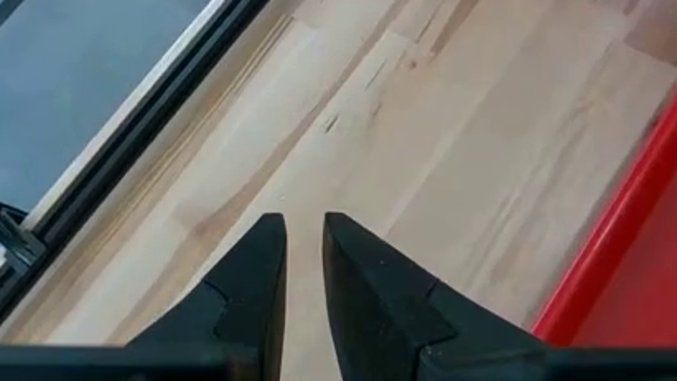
Q: Looking at the image, how far left or right of the fingertips is the tray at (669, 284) (centimetres)? Round it.
A: 22 right
Q: What is the projected distance from the fingertips to the tray along the approach direction (centimetres)? Round it. Digits only.
A: 16
Q: Vertically, in the tool's frame, how far is it from the tool tip's line to the tray (centimetres)? Round it.
A: 12 down
